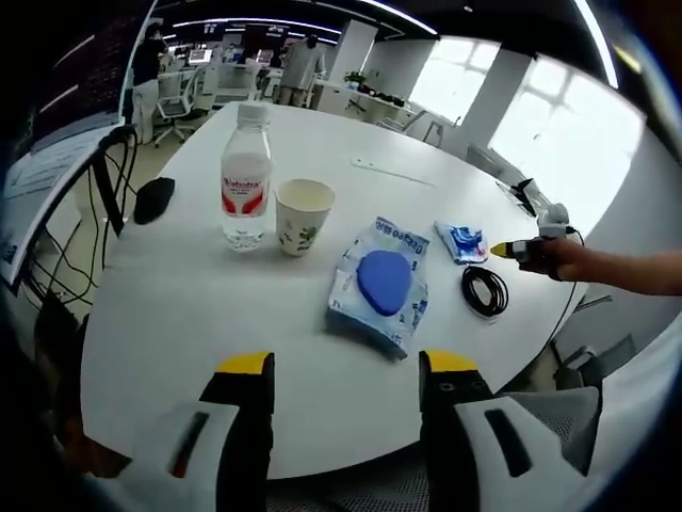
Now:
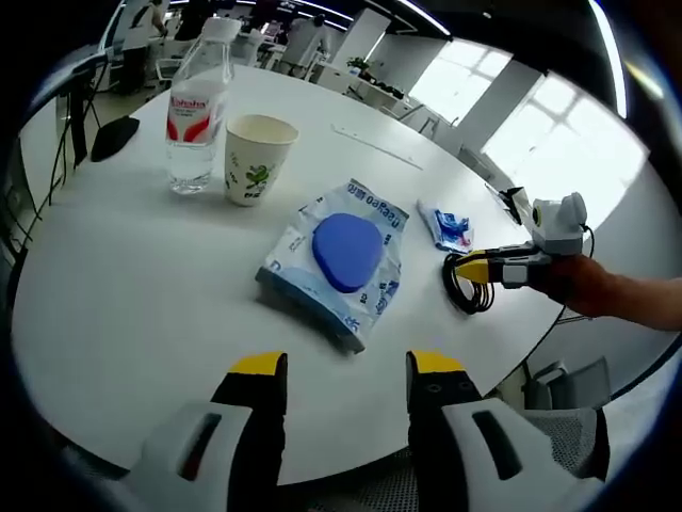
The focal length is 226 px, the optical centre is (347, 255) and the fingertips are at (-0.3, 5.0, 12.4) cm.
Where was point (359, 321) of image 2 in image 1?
[401, 336]
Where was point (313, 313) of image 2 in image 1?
[367, 335]
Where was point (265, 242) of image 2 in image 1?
[322, 285]
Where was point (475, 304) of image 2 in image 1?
[493, 307]
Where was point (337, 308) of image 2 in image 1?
[384, 329]
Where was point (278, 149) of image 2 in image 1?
[324, 214]
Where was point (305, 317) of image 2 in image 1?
[360, 339]
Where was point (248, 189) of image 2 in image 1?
[301, 244]
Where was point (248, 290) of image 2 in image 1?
[315, 325]
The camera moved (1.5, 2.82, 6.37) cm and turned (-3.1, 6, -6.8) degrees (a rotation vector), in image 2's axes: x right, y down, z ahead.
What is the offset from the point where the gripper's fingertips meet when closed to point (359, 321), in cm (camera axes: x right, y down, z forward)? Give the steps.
In image 1: (401, 336)
Lens distortion: small
With the camera's turn undone = (401, 336) rotated by (3.1, -6, 6.8) degrees = (367, 325)
Parallax in x = 367 − 359 = 8 px, too small to triangulate
Depth ≈ 19.0 cm
Right of the camera ≈ 1.0 cm
Down from the camera ≈ 5.7 cm
From the fingertips = (right, down, depth) − fingertips = (1.0, 5.7, 19.0) − (-0.3, 5.0, 12.4) = (1.3, 0.7, 6.6) cm
Between the fingers? no
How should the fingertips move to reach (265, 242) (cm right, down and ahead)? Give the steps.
In image 1: (322, 285)
Lens distortion: too large to triangulate
Depth ≈ 20.7 cm
Right of the camera ≈ -7.9 cm
Down from the camera ≈ -1.2 cm
From the fingertips = (right, down, depth) − fingertips = (-7.9, -1.2, 20.7) − (-0.3, 5.0, 12.4) = (-7.6, -6.2, 8.3) cm
Between the fingers? no
